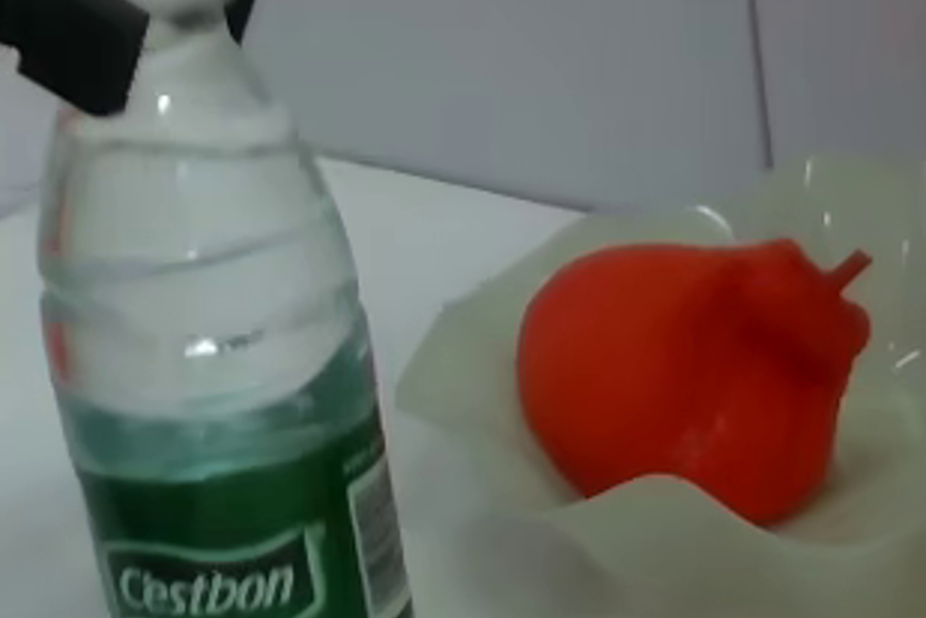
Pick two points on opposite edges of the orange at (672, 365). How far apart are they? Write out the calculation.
Real size ≈ 8.3 cm
Opposite edges: (521, 340), (843, 394)
Apparent size = √((843 − 521)² + (394 − 340)²) = 326 px
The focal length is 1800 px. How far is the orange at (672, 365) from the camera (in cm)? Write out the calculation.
Distance = focal length × real size ÷ apparent size = 1800 × 8.3 ÷ 326 = 45.8 cm
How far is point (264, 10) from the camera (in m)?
0.878
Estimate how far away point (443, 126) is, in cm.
78.5
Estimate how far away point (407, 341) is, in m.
0.653
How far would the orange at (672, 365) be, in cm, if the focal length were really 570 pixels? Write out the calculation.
Distance = focal length × real size ÷ apparent size = 570 × 8.3 ÷ 326 = 14.5 cm
